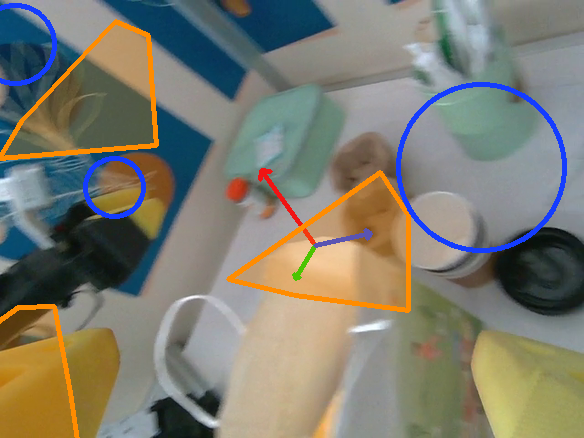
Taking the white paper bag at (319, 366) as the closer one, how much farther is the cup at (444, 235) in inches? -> Approximately 2.8 inches
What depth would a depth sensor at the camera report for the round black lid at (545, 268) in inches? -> Approximately 15.0 inches
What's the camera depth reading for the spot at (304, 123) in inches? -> Approximately 28.0 inches
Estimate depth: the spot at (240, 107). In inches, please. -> Approximately 36.2 inches
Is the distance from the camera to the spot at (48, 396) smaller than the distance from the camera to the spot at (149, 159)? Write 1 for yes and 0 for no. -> 1
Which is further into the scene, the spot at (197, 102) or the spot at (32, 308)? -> The spot at (197, 102)
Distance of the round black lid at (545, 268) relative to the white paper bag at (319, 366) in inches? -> Approximately 10.7 inches
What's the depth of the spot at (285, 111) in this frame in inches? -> Approximately 30.7 inches
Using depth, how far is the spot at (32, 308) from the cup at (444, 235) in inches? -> Approximately 16.1 inches
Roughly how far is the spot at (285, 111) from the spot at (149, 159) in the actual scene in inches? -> Approximately 12.5 inches
